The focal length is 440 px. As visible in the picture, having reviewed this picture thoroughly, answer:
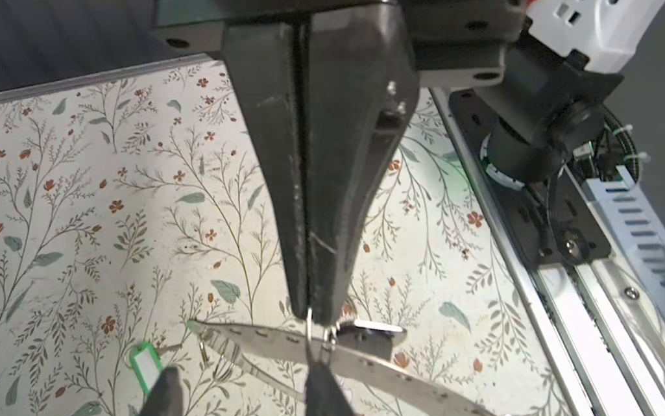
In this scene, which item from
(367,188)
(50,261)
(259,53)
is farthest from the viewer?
(50,261)

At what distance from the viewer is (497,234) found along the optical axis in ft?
1.48

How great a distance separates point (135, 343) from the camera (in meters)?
0.40

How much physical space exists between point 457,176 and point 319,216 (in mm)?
388

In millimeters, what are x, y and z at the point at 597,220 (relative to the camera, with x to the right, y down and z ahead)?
(224, 5, 447)

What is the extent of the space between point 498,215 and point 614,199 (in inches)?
3.97

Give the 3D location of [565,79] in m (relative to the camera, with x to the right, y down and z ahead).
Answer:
(0.162, -0.089, 0.346)

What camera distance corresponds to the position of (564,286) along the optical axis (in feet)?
1.41

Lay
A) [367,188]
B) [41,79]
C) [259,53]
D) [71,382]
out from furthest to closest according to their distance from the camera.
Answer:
1. [41,79]
2. [71,382]
3. [367,188]
4. [259,53]

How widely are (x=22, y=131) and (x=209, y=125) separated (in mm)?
277

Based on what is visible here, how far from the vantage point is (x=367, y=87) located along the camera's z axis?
0.10 metres

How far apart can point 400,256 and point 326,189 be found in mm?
336

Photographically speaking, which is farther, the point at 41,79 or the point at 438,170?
the point at 41,79

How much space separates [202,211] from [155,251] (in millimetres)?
64

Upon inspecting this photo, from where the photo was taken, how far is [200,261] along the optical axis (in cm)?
44.0

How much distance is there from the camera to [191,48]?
0.410ft

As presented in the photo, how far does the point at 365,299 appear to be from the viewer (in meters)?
0.42

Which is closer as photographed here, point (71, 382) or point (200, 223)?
point (71, 382)

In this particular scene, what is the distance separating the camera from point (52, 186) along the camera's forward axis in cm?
48.8

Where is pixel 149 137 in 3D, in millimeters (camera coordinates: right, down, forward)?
(-234, -82, 520)

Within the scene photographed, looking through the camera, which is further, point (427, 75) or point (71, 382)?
point (71, 382)

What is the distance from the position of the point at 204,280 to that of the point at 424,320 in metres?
0.20

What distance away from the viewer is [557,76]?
0.35 meters
